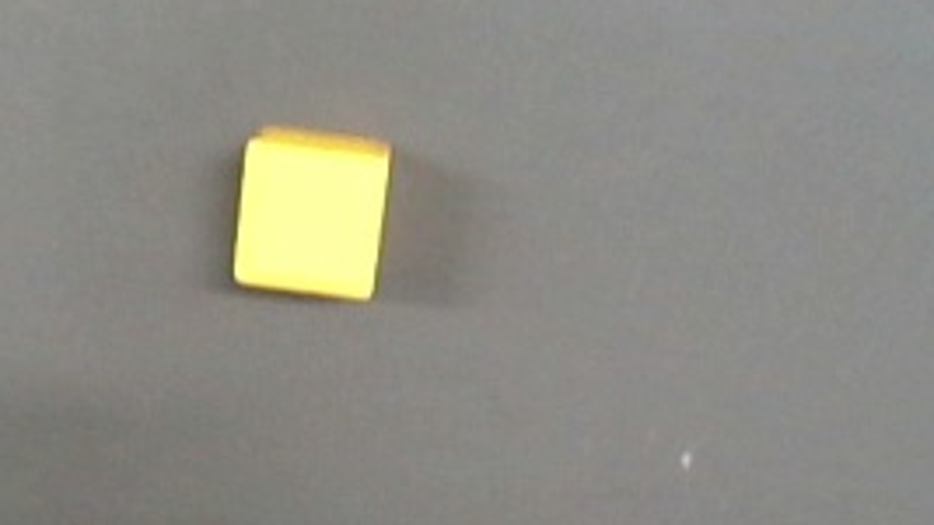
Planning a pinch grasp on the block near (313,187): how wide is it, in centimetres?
5.0 centimetres

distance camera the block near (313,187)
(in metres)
0.474 metres

